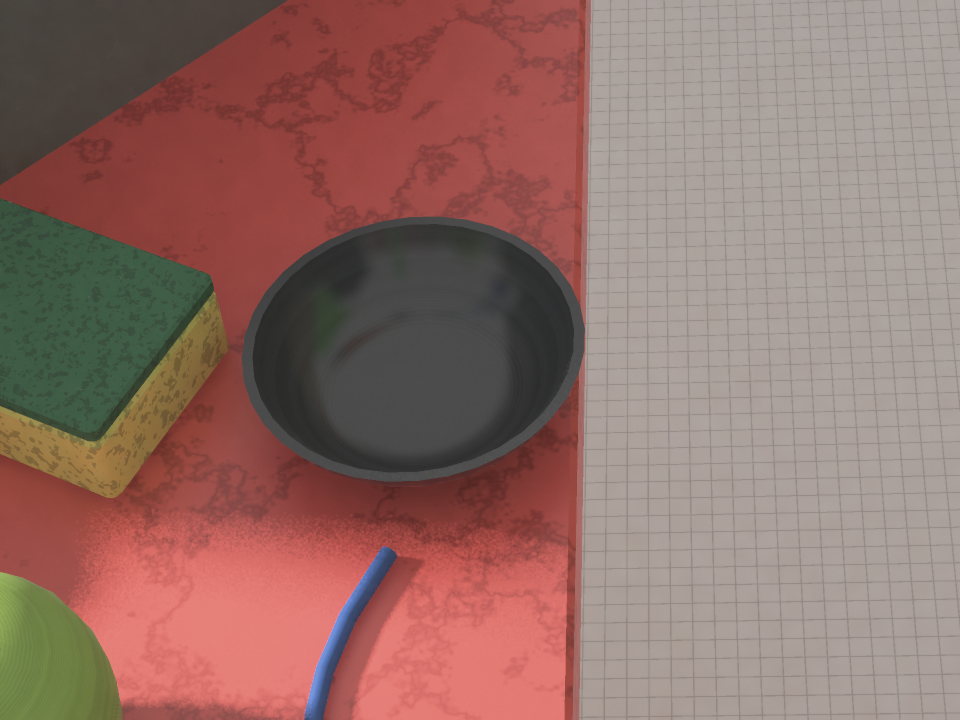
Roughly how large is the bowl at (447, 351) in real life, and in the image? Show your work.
Actual span ≈ 9.4 cm
Edge pixels: (243, 351), (583, 351)
Apparent span = 583 - 243 = 340 px
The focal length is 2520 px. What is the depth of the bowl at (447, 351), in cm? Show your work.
Distance from the camera = focal length × actual span / apparent span = 2520 × 9.4 / 340 = 69.7 cm
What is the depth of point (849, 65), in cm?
184.2
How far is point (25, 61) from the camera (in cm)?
76.2
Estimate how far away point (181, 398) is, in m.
0.71
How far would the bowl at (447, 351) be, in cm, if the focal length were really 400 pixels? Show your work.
Distance from the camera = focal length × actual span / apparent span = 400 × 9.4 / 340 = 11.1 cm
